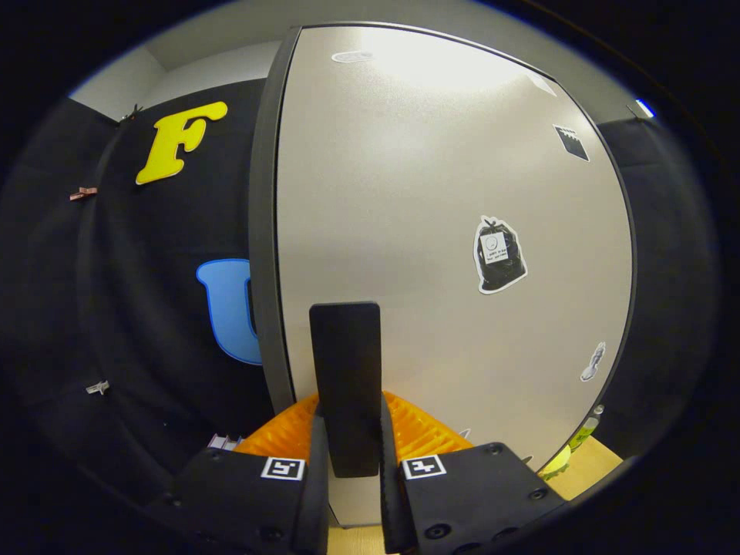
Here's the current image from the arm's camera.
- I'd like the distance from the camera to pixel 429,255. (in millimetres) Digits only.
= 136
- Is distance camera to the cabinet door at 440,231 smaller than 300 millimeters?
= Yep
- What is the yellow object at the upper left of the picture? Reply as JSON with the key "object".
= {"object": "letter F"}
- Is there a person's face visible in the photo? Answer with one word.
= No
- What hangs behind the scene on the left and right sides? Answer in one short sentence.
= Black fabric hangs on both sides.
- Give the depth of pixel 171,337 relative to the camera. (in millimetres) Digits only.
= 460
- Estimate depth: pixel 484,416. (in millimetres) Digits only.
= 155
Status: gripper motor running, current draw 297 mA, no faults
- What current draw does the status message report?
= 297 mA
